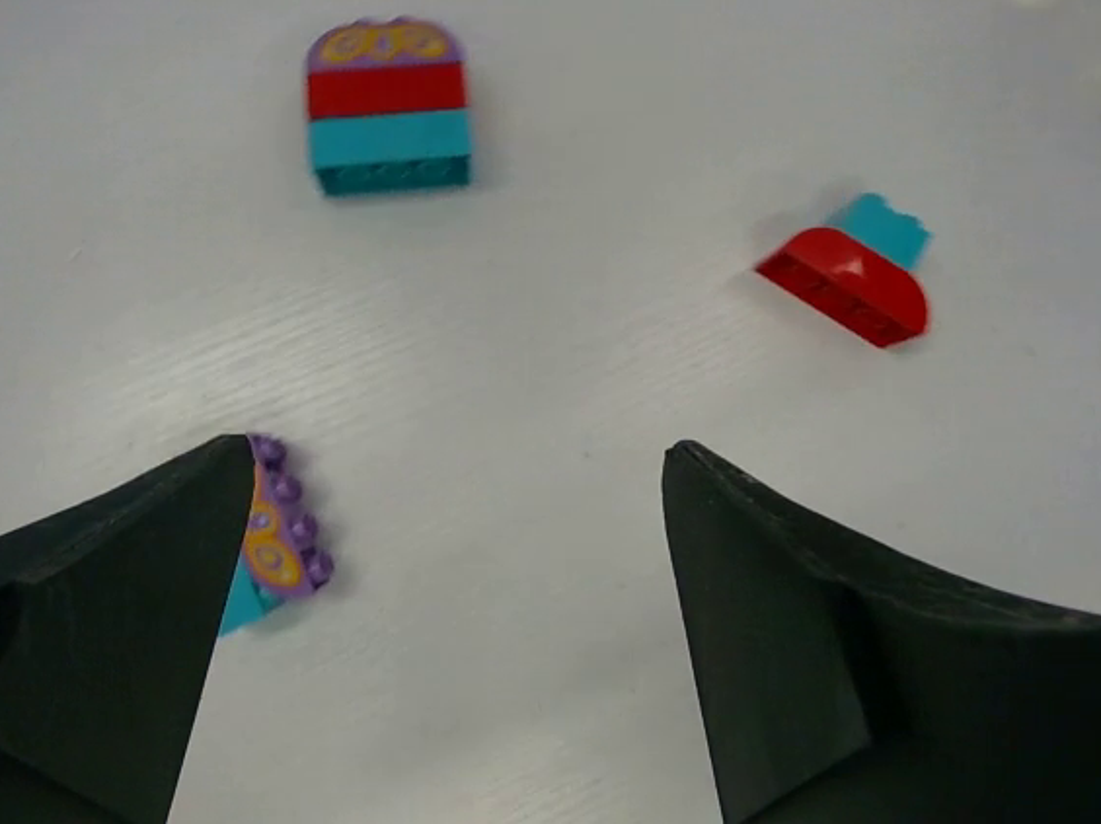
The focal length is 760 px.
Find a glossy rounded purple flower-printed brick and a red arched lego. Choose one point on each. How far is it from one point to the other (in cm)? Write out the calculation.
Glossy rounded purple flower-printed brick: at (367, 43), depth ≈ 29.8 cm
Red arched lego: at (823, 267), depth ≈ 29.0 cm
Difference in the image plane ≈ 19.7 cm
Depth difference = 29.8 - 29.0 = 0.8 cm
Total distance = √(difference in the image plane² + depth difference²) = √(19.7² + 0.8²) = 19.7 cm
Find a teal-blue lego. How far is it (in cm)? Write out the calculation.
Position in the image: (897, 234)
Edges: (846, 206), (922, 249)
Size in the image = √((922 - 846)² + (249 - 206)²) = 87 px
Real size ≈ 3.3 cm
Depth = focal length × real size / size in the image = 760 × 3.3 / 87 = 28.8 cm
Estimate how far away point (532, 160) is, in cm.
32.6
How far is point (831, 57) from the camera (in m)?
0.337
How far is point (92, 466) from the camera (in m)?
0.301
